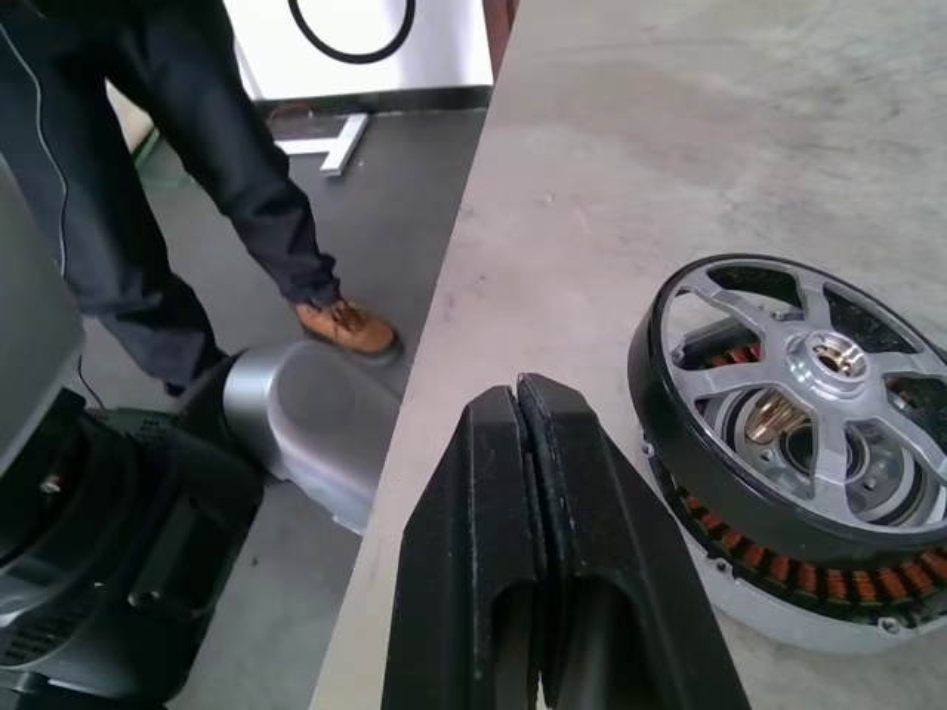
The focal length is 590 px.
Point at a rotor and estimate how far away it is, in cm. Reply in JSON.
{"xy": [807, 377], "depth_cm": 13.4}
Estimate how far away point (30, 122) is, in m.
0.620
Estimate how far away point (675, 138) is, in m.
0.280
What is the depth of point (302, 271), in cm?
101.6
